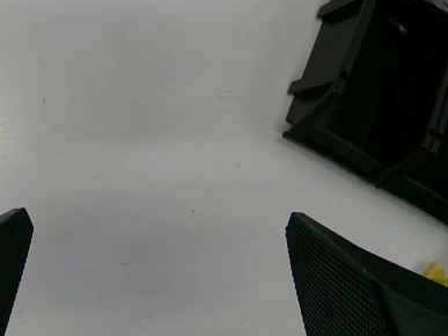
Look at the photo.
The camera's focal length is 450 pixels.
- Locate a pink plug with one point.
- There isn't a pink plug in this view.
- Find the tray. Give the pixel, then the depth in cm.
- (431, 80), 44.4 cm
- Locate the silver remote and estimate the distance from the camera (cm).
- No silver remote in view, so I can't say.
